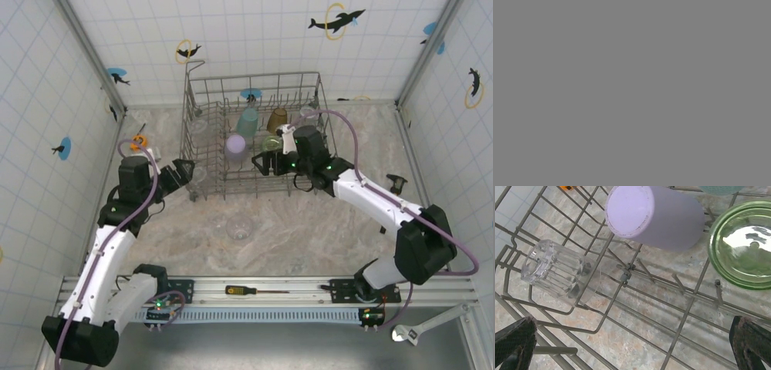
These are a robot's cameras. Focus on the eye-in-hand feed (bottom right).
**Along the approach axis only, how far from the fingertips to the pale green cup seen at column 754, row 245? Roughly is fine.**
About 5 centimeters.

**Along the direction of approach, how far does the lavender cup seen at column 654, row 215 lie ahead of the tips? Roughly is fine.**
About 11 centimeters.

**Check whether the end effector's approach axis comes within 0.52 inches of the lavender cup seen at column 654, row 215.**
No.

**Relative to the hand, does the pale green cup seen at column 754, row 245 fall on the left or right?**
Right.

